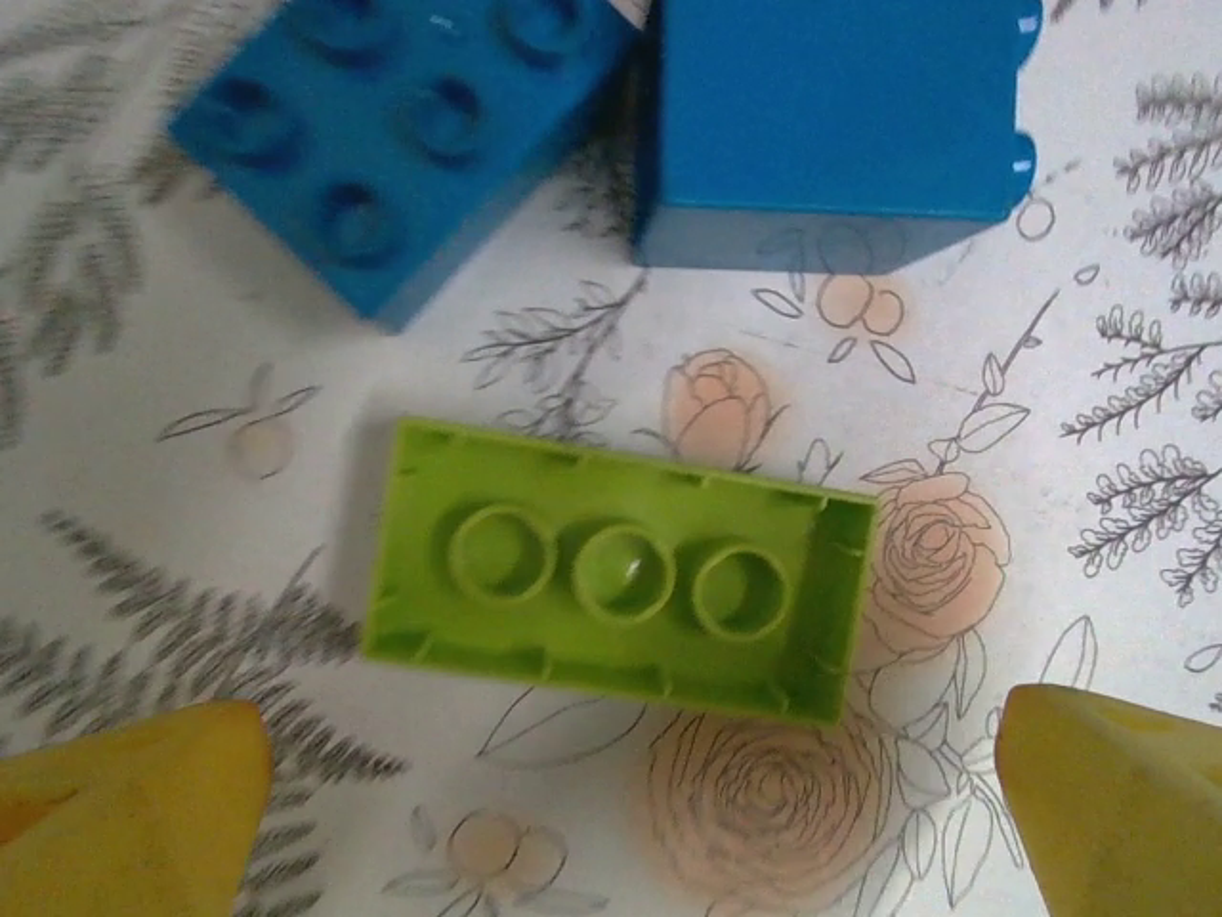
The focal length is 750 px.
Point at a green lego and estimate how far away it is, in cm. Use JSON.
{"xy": [541, 562], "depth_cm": 10.0}
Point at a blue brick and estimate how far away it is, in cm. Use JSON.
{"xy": [379, 128], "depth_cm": 8.5}
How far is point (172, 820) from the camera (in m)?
0.077
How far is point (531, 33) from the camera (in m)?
0.085
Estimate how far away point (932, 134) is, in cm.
7.9
